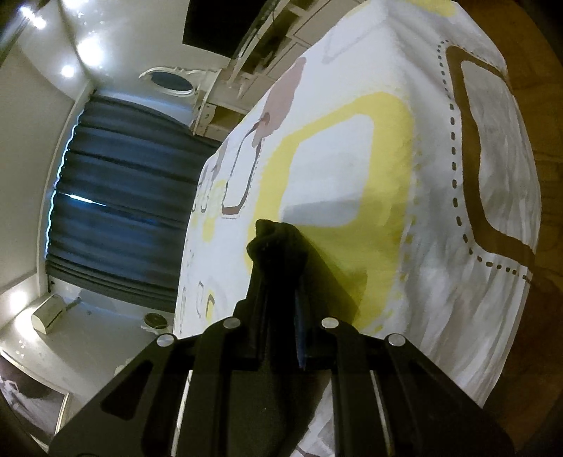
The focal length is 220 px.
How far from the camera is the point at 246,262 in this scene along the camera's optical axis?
11.52 inches

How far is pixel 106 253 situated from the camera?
2395 millimetres

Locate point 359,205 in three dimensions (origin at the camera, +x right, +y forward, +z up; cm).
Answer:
(5.2, 13.7, 1.4)

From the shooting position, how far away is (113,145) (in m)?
2.296

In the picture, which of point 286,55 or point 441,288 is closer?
point 441,288

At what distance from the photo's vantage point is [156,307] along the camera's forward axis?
2780mm

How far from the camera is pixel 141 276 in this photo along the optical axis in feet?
8.767

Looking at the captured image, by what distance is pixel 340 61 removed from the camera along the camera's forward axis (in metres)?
0.191

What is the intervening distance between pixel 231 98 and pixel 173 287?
269.3cm

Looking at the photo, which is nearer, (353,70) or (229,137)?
(353,70)

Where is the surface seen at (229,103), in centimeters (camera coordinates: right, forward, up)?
(-52.8, 188.0, 124.3)

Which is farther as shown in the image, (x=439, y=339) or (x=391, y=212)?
(x=391, y=212)

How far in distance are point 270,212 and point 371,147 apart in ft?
0.495

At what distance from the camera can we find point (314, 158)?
199mm

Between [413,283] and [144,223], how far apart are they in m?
3.266

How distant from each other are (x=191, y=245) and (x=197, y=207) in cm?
26.1

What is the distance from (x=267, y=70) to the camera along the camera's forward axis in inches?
51.28

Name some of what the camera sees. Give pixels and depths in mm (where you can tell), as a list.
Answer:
- wooden floor (548, 115)
- sheet (439, 218): 91 mm
- pants (276, 246)
